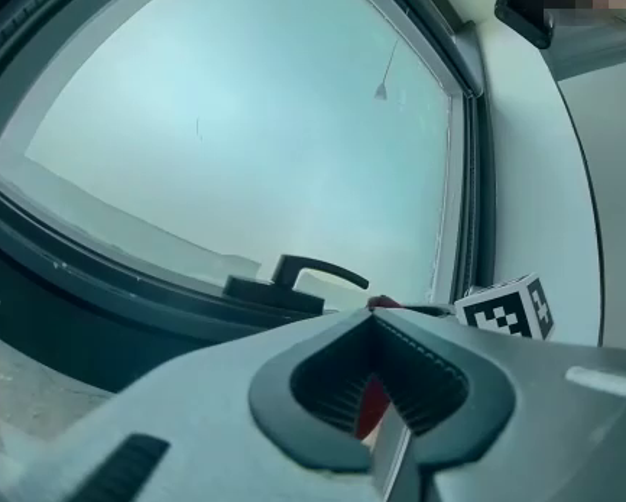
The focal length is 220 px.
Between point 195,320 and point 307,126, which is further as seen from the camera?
point 307,126

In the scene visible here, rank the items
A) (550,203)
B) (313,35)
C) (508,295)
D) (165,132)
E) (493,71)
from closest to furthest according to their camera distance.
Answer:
(508,295) → (165,132) → (313,35) → (550,203) → (493,71)

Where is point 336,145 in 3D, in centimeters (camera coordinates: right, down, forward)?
(3.2, -16.8, 32.2)

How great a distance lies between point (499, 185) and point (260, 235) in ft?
1.982

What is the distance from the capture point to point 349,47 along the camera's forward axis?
319mm

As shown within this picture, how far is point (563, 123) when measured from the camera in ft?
0.912

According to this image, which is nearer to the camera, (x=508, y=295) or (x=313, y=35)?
(x=508, y=295)

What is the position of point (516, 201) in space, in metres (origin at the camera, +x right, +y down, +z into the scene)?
(0.510, -0.104, 0.394)

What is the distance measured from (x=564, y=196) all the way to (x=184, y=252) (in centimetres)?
72.3

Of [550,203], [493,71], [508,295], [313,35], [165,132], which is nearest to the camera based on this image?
[508,295]

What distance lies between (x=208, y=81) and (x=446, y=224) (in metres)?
0.559

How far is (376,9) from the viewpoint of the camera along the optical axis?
1.147ft

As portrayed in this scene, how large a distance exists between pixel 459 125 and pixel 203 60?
2.211 ft

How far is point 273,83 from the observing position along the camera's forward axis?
0.861 ft

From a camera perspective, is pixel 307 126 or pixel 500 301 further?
pixel 307 126

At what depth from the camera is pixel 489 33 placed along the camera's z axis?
0.477 m

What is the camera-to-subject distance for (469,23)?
21.90 inches

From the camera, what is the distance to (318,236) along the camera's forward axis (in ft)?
1.039

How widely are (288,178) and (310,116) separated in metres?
0.109

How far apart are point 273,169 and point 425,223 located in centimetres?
36.2

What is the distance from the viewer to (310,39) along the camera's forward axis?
27.9 centimetres

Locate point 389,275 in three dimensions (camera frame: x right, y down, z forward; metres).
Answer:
(0.141, 0.049, 0.396)

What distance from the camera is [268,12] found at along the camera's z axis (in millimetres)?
236
